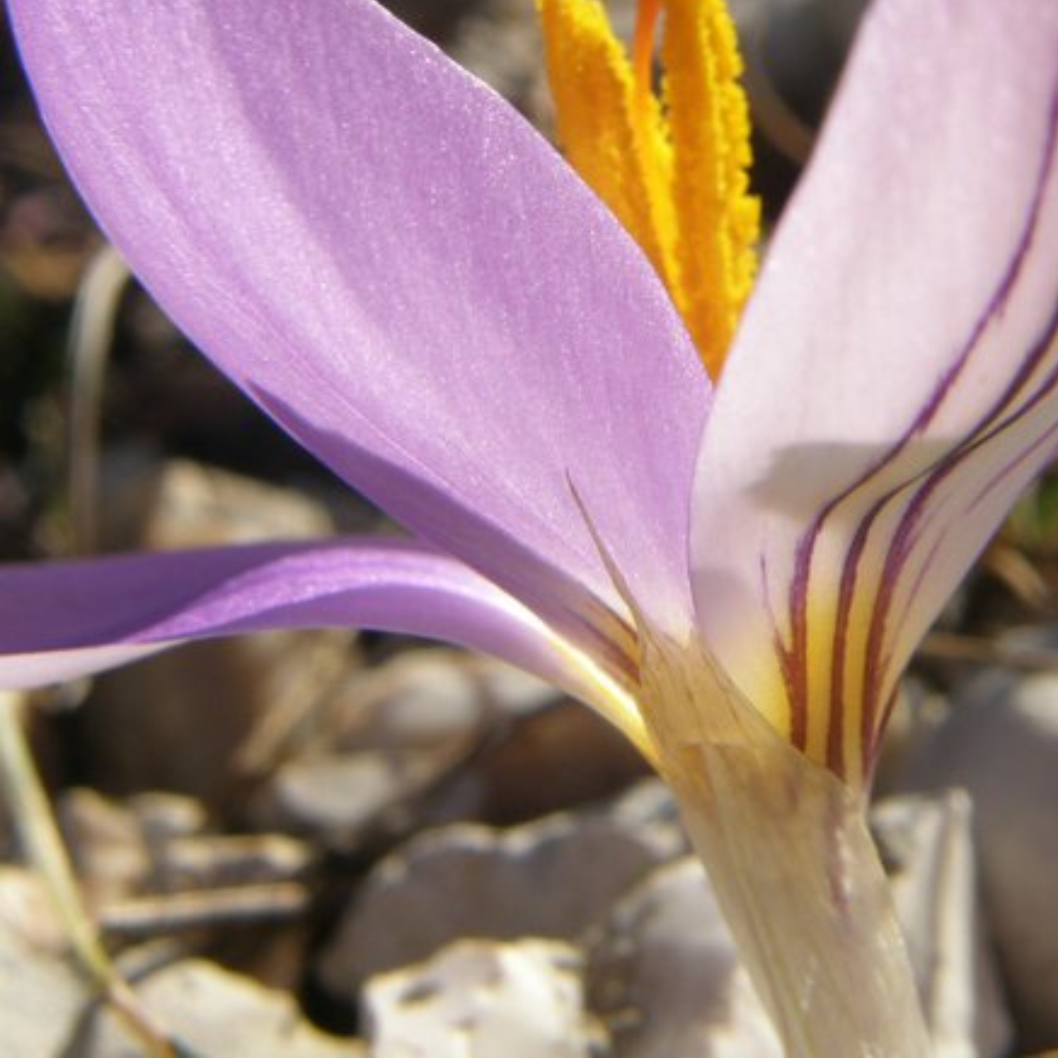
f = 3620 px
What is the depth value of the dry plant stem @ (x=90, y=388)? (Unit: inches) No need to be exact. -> 7 inches
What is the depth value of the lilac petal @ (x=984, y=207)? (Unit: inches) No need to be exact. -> 4 inches
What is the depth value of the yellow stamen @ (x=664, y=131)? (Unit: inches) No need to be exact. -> 5 inches
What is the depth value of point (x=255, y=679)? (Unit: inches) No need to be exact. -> 6 inches
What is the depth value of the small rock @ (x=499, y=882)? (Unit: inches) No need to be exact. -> 6 inches
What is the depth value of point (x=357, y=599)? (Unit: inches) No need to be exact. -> 4 inches
